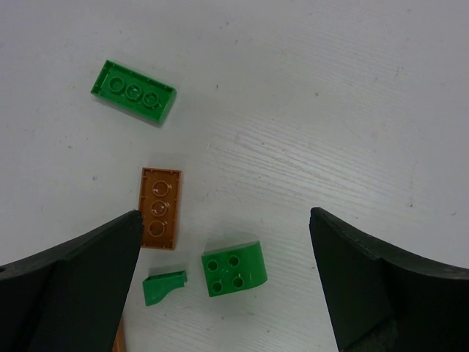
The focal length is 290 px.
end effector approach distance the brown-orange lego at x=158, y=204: 53 mm
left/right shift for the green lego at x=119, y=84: Left 92 mm
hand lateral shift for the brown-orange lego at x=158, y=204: Left 57 mm
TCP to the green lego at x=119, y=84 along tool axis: 137 mm
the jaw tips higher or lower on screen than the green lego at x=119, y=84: Lower
